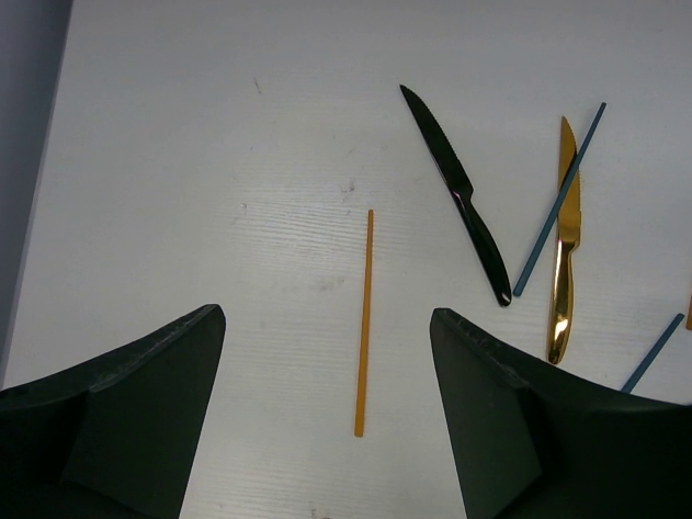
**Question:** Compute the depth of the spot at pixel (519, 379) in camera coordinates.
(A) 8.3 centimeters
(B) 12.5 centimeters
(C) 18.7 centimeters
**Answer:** A

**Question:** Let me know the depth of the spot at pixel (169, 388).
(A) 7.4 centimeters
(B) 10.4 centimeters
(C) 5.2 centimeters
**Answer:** B

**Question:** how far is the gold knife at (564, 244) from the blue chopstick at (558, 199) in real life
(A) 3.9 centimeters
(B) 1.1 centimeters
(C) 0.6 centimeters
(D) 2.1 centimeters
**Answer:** A

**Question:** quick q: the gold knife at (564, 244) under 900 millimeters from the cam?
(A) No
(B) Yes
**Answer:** B

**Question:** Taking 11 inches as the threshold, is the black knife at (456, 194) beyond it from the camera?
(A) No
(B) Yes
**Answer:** B

